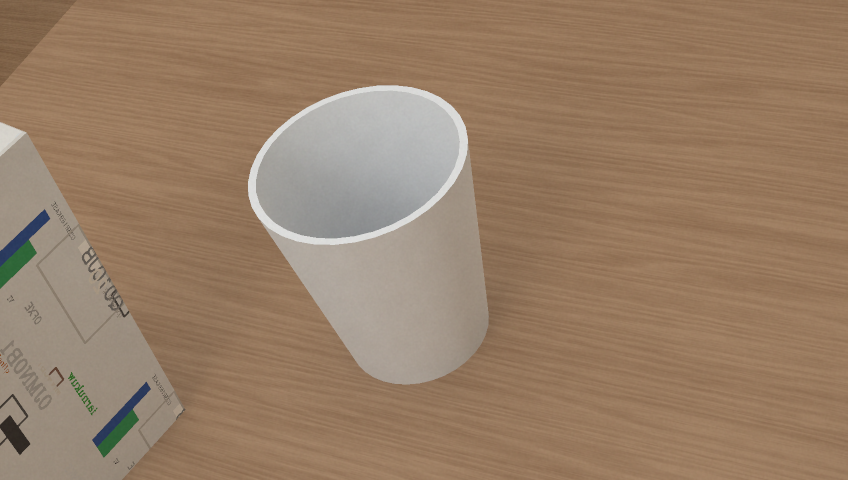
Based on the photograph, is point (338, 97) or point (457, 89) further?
point (457, 89)

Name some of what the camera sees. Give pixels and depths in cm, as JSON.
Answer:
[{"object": "cup", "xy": [368, 183], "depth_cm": 59.8}]

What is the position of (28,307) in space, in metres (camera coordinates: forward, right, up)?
(0.528, -0.137, -0.023)

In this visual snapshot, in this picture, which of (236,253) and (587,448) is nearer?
(587,448)

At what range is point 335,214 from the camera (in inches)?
23.53

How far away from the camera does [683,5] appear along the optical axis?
28.03 inches

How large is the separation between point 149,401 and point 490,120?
20.5 cm

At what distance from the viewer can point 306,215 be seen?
1.920 feet

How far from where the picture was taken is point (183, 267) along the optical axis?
670 mm

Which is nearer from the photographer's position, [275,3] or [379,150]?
[379,150]

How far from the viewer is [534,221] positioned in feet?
2.09

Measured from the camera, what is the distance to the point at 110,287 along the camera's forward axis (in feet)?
1.82

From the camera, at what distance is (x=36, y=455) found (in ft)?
1.81

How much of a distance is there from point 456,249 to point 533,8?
0.23 metres

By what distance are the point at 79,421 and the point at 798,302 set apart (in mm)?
273

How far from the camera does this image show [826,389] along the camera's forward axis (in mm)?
543

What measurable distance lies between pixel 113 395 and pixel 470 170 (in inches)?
6.33

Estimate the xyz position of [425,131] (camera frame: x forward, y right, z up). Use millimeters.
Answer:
(574, 1, 41)
